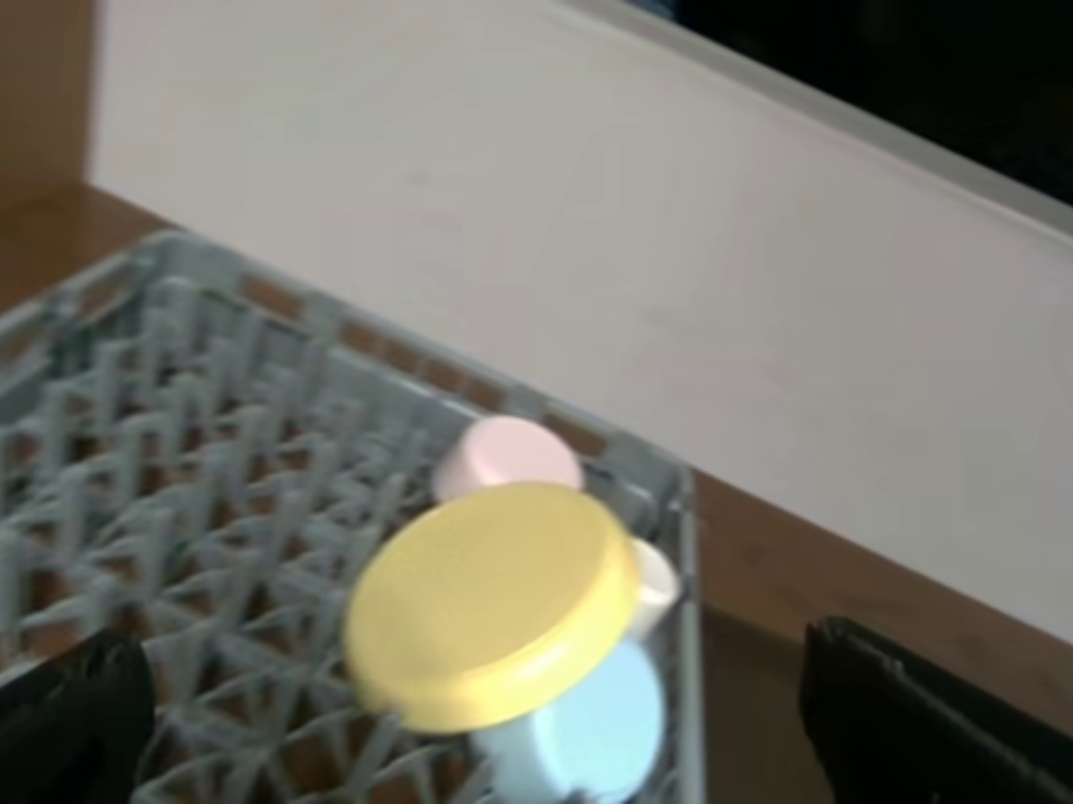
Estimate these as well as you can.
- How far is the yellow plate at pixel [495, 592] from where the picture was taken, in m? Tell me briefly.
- Roughly 0.400 meters from the viewpoint.
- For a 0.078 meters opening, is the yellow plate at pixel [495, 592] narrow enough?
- No
